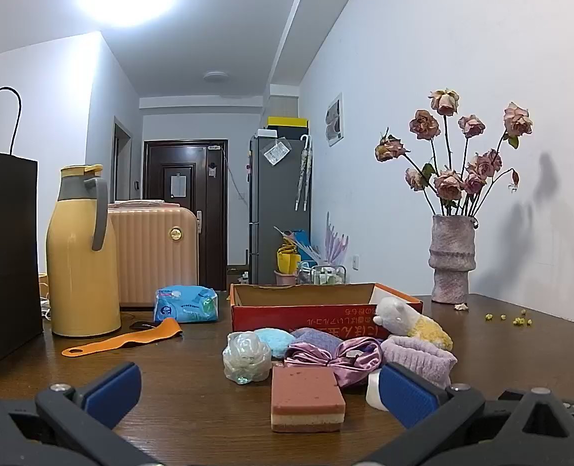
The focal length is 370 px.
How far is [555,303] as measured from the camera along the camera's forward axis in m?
0.763

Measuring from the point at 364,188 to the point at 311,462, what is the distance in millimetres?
2001

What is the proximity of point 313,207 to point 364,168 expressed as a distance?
3.906ft

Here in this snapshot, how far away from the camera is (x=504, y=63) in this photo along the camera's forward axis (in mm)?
925

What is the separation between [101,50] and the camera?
280.3 centimetres

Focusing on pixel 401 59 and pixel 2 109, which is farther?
pixel 2 109

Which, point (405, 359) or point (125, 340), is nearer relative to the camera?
point (405, 359)

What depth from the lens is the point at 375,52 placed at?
6.246ft

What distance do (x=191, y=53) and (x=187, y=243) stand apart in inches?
130.21

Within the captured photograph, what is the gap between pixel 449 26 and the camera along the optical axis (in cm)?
117.7

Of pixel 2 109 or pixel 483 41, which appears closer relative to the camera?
pixel 483 41

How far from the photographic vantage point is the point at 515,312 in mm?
796

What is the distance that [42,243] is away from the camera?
2.582 metres

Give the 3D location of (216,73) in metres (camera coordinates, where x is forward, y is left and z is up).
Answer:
(3.983, 0.775, 1.860)

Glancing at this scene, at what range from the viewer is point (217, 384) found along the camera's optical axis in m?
0.423

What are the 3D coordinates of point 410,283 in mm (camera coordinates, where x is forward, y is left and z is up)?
(1601, -556, -216)

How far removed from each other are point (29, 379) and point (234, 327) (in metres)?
0.316

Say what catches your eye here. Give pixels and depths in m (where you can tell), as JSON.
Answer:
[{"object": "orange strap", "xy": [122, 338], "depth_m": 0.572}, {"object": "purple satin scrunchie", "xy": [342, 356], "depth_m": 0.427}, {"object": "white-and-yellow plush toy", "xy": [410, 323], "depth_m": 0.511}, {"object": "clear mesh ball", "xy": [246, 356]}, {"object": "layered pink sponge", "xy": [306, 399], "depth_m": 0.326}, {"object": "red cardboard box", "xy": [297, 311], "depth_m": 0.570}]
